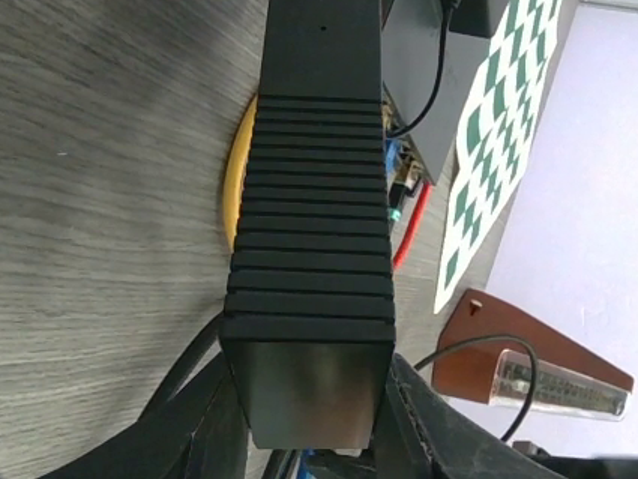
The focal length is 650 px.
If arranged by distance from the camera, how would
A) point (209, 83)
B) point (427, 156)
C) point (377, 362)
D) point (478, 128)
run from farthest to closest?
1. point (478, 128)
2. point (427, 156)
3. point (209, 83)
4. point (377, 362)

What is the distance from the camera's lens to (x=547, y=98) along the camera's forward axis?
0.87 m

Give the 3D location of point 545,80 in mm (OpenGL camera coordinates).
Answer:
(279, 195, -808)

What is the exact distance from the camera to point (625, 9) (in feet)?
2.85

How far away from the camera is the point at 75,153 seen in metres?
0.18

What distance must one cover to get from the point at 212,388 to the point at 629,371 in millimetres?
840

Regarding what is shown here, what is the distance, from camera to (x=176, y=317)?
24.0 cm

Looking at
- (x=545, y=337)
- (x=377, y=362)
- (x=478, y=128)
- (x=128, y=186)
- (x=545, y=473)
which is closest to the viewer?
(x=545, y=473)

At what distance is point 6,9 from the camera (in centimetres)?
14.8

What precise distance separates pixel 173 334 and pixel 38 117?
0.10 meters

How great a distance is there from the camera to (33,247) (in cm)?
17.2

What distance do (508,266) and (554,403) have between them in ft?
0.81

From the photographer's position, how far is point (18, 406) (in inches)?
7.11

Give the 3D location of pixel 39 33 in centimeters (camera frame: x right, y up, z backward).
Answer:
(-6.7, 4.9, -15.7)

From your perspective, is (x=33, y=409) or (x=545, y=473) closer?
(x=545, y=473)

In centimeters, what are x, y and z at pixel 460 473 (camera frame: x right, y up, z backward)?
(1.6, -2.7, -7.2)

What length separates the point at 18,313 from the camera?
0.17 meters

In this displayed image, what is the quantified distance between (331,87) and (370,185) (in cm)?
2.6

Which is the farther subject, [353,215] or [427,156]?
[427,156]

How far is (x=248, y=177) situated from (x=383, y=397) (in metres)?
0.05

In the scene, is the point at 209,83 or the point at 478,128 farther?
the point at 478,128

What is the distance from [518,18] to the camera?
1.943 ft

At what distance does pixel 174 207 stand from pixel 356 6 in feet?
0.34
